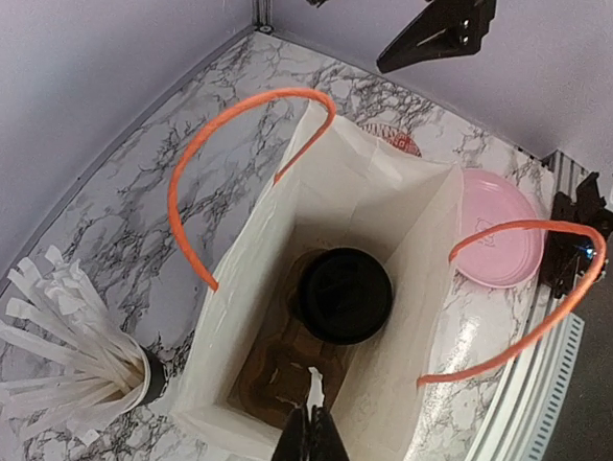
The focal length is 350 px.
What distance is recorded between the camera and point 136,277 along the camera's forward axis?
1.472 feet

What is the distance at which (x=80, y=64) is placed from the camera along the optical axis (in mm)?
420

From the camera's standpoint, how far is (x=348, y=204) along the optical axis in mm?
295

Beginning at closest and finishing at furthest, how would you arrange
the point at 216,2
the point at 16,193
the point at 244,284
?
1. the point at 244,284
2. the point at 16,193
3. the point at 216,2

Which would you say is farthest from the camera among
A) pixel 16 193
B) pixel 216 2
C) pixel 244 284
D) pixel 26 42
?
pixel 216 2

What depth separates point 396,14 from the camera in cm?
58.0

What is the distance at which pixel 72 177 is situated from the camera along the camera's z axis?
20.36 inches

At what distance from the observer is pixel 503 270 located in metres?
0.47

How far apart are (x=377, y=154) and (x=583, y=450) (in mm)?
548

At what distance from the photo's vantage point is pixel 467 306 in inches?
17.57

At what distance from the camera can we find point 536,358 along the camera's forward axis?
1.366ft

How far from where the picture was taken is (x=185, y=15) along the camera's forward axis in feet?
1.80

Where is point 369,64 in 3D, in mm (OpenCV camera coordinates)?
(129, -343, 667)

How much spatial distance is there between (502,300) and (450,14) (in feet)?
1.36

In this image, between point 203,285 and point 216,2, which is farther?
point 216,2

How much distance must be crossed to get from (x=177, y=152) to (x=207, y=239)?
172 mm

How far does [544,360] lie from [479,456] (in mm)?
172

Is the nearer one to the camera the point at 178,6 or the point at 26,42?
the point at 26,42

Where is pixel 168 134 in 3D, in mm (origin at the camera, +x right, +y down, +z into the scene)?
(-236, -165, 559)

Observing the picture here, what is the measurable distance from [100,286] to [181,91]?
1.268 ft

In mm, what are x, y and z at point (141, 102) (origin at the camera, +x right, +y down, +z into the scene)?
(-308, -239, 582)

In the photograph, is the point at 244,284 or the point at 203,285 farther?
the point at 203,285

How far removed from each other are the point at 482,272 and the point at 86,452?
23.81 inches
